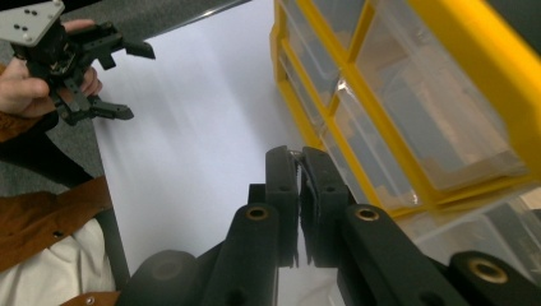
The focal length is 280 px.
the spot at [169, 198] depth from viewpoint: 0.410 m.
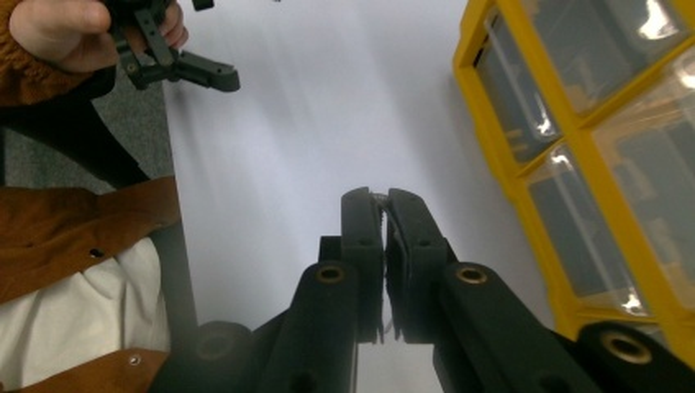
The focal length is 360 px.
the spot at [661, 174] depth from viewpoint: 0.181 m.
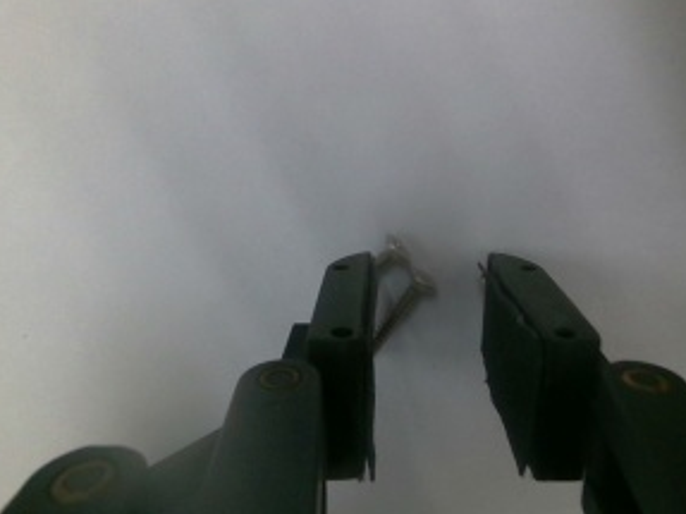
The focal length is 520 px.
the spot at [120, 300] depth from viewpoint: 0.126 m.
